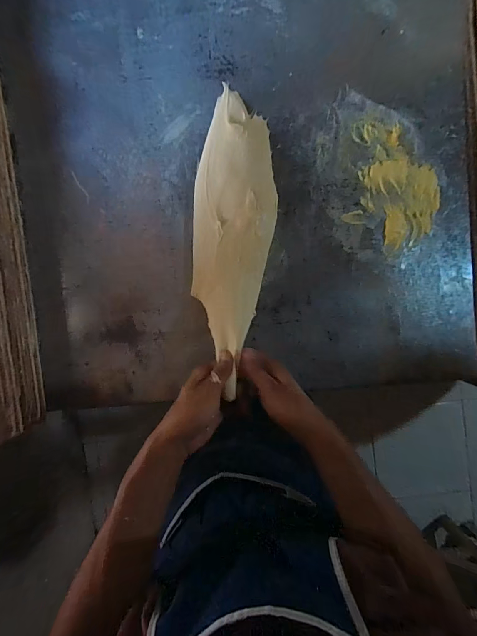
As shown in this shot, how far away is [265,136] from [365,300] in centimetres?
28.5

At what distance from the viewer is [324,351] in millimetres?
496

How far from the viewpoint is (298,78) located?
0.48m

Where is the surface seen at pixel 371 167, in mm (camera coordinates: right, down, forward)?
(195, -222, 482)

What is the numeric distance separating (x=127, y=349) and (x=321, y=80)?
0.50 meters

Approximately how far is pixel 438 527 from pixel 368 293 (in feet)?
5.06

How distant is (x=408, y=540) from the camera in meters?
0.35

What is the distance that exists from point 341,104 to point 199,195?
24.8cm

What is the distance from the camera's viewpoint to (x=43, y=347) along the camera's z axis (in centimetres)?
50.7

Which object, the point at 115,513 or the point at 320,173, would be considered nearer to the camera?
the point at 115,513

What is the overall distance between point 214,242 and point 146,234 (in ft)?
0.36

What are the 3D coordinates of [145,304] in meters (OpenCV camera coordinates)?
(-0.143, -0.021, 0.501)

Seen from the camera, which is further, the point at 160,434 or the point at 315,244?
the point at 315,244

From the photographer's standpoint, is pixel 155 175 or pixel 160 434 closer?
pixel 160 434

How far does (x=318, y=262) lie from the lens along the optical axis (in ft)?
1.61

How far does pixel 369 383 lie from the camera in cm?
50.8

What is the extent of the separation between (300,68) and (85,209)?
0.38 meters

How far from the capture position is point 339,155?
484mm

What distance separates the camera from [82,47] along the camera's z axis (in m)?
0.48

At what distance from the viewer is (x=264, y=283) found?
1.621ft

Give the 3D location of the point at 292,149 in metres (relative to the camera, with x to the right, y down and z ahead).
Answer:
(0.080, -0.251, 0.487)
